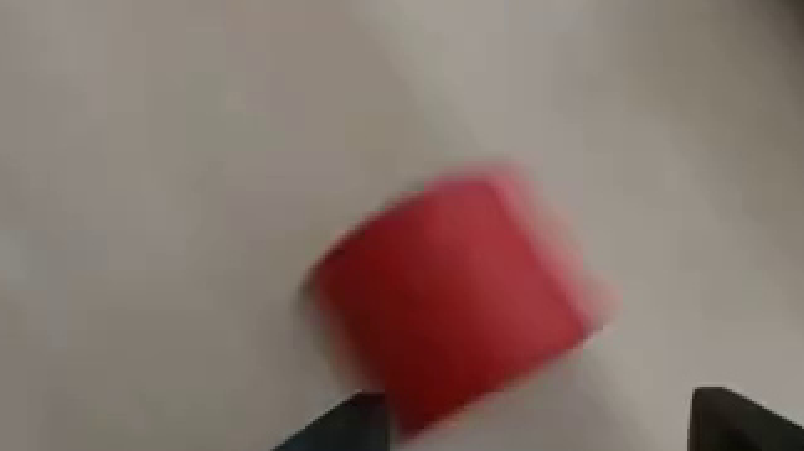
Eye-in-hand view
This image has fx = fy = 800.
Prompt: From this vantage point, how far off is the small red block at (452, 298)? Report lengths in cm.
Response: 11 cm, roughly.

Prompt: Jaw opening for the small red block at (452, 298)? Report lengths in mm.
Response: It's about 36 mm across.

